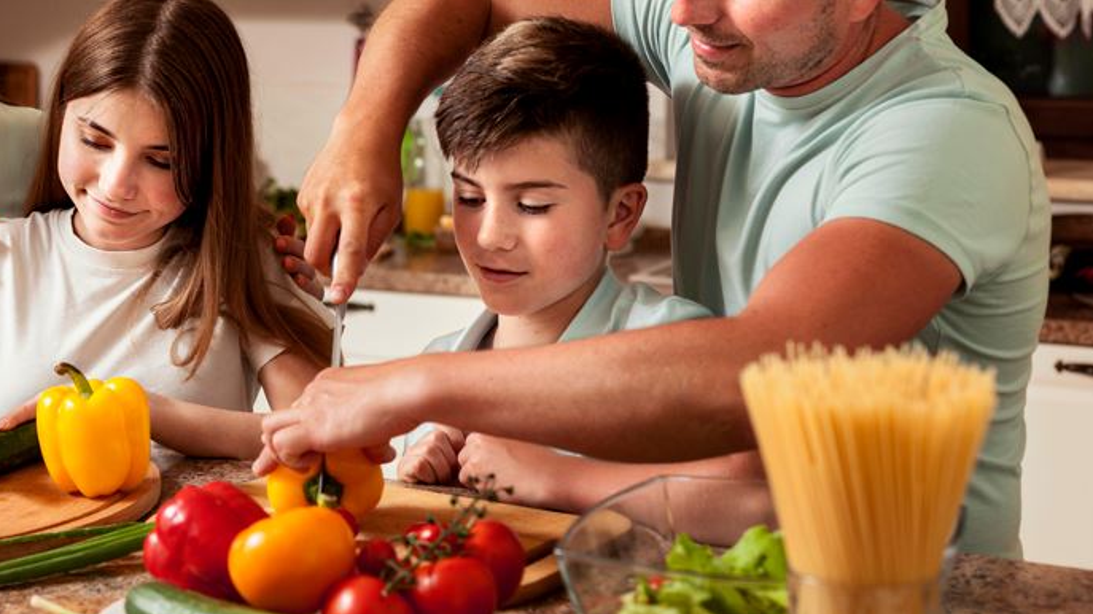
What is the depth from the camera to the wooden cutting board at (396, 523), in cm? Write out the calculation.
Edge pixels: (239, 484), (558, 544)
Real size parallel to the image plane ≈ 29.2 cm
Size in pixels = sqrt((558 - 239)^2 + (544 - 484)^2) = 325 px
Focal length ≈ 1850 px
Distance from the camera = focal length * real size / size in pixels = 1850 * 29.2 / 325 = 166.2 cm
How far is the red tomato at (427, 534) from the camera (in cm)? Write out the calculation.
Edge pixels: (403, 538), (450, 538)
Real size parallel to the image plane ≈ 3.5 cm
Size in pixels = 450 - 403 = 47 px
Distance from the camera = focal length * real size / size in pixels = 1850 * 3.5 / 47 = 137.8 cm
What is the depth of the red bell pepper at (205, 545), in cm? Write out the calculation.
Edge pixels: (221, 481), (184, 589)
Real size parallel to the image plane ≈ 9.1 cm
Size in pixels = sqrt((221 - 184)^2 + (589 - 481)^2) = 114 px
Distance from the camera = focal length * real size / size in pixels = 1850 * 9.1 / 114 = 147.7 cm
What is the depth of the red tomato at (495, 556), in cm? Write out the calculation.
Edge pixels: (473, 519), (519, 587)
Real size parallel to the image plane ≈ 6.5 cm
Size in pixels = sqrt((519 - 473)^2 + (587 - 519)^2) = 82 px
Distance from the camera = focal length * real size / size in pixels = 1850 * 6.5 / 82 = 146.6 cm
